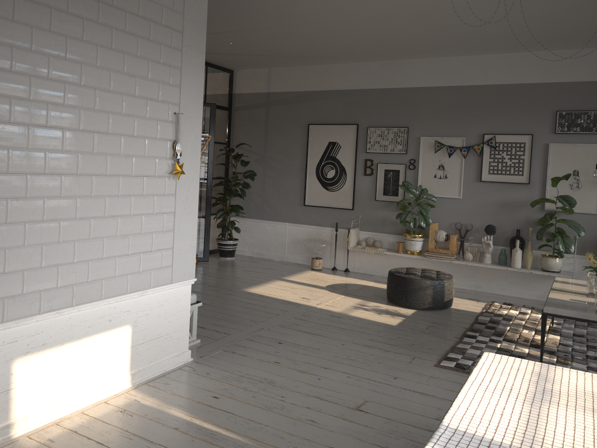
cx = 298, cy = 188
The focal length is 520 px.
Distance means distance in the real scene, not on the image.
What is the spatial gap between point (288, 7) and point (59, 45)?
9.43 ft

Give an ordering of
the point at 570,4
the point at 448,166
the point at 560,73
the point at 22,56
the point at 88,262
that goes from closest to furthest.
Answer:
the point at 22,56 < the point at 88,262 < the point at 570,4 < the point at 560,73 < the point at 448,166

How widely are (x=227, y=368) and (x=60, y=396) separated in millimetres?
1134

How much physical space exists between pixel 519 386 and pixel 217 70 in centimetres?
728

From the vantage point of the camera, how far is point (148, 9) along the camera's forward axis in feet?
10.3

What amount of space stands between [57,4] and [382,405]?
290 cm

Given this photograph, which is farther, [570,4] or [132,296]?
[570,4]

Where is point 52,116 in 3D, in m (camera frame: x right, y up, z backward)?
(-1.25, 0.37, -2.63)

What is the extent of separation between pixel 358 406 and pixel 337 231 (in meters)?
4.36

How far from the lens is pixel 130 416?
9.33 feet

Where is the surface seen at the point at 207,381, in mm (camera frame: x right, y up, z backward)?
(-590, -1257, -3359)

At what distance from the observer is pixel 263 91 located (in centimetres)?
820

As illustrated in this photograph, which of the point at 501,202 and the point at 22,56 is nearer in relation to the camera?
the point at 22,56

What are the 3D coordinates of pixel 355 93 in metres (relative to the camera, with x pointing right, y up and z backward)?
(0.83, 1.38, -7.42)

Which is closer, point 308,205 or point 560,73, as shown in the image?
point 560,73

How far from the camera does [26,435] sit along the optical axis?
2.59 m

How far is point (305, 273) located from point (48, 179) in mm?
4851

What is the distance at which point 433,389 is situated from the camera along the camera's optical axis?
11.2 ft

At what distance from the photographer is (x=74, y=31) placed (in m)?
2.71

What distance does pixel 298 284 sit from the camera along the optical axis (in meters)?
6.41

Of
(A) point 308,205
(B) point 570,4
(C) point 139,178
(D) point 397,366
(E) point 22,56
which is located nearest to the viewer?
(E) point 22,56

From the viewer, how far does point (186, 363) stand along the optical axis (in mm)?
3640

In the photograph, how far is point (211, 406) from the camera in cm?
302
